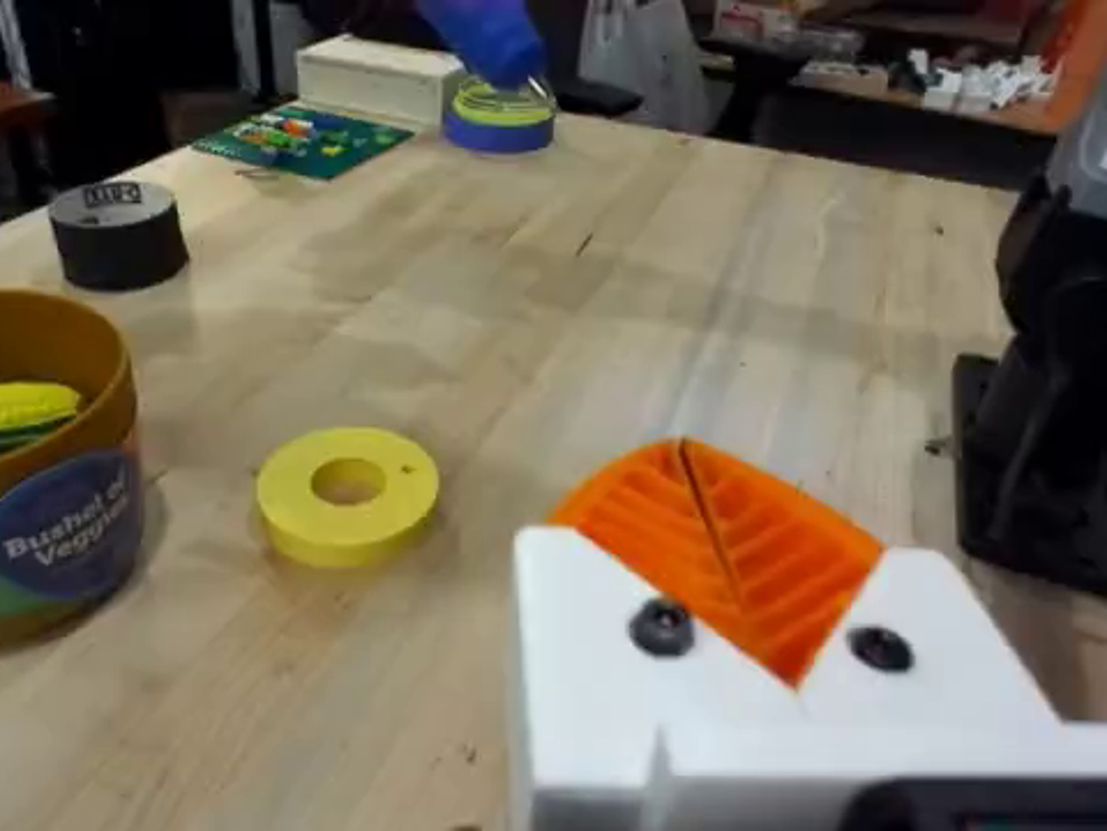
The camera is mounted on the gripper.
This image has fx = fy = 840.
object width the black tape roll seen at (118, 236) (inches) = 3.1
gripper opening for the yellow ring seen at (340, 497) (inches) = 3.4
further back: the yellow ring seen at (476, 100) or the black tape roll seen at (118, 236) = yellow ring
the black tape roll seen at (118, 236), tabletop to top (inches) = 1.9
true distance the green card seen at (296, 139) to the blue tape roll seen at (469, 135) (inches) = 6.9
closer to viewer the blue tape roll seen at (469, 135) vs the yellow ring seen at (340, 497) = yellow ring
